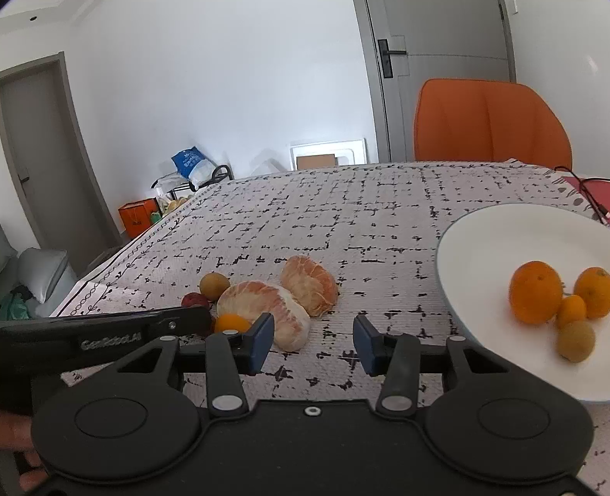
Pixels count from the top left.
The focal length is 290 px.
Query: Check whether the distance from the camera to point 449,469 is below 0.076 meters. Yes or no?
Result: Yes
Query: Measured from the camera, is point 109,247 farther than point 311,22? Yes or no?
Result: Yes
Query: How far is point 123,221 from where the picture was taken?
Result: About 2.29 meters
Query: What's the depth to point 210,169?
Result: About 1.85 meters
